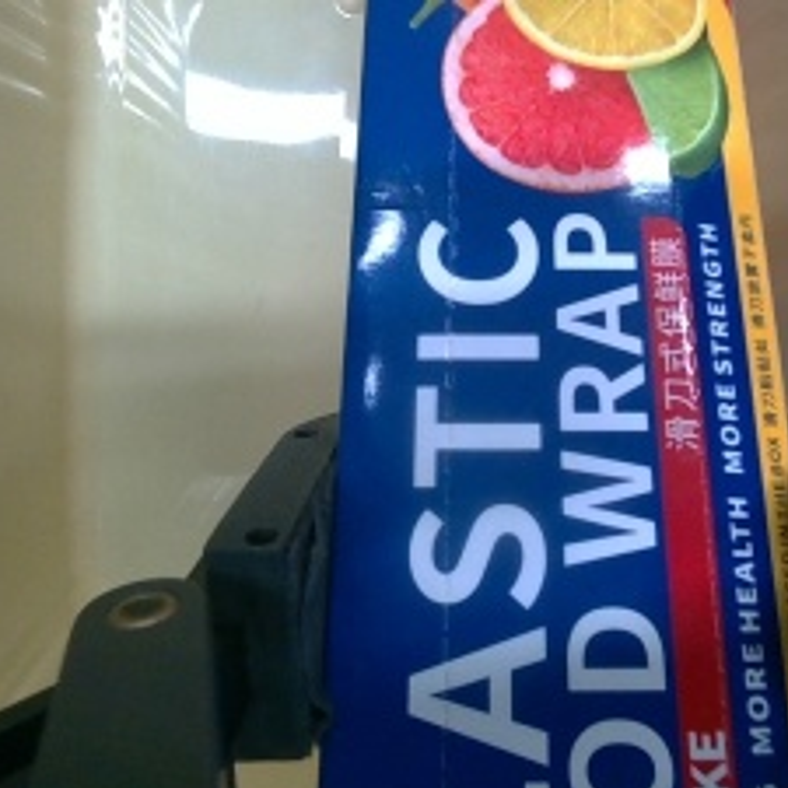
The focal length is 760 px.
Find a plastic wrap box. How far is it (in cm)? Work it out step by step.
Location: (562, 488)
Edge pixels: (341, 420), (786, 420)
Apparent span = 786 - 341 = 445 px
Real span: about 5.0 cm
Depth = focal length * real span / apparent span = 760 * 5.0 / 445 = 8.5 cm
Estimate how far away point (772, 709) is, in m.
0.078
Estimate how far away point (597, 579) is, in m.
0.081
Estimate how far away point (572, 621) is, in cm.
7.9
